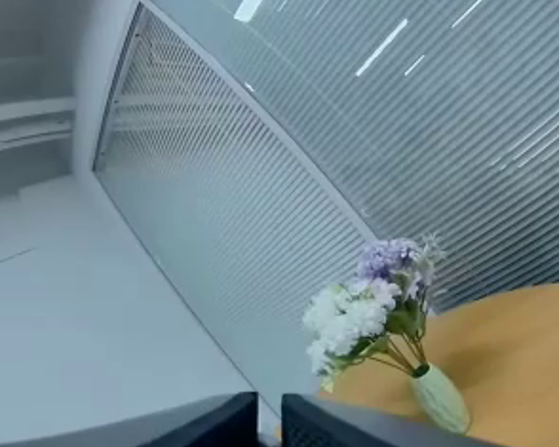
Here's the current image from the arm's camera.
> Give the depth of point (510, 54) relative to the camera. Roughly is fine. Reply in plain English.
Looks like 19 inches.
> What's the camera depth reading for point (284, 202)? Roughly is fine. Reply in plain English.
Maybe 36 inches.
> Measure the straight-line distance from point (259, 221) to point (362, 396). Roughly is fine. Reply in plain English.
approx 25 inches
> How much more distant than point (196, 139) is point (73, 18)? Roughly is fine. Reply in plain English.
It's 8 inches farther away.
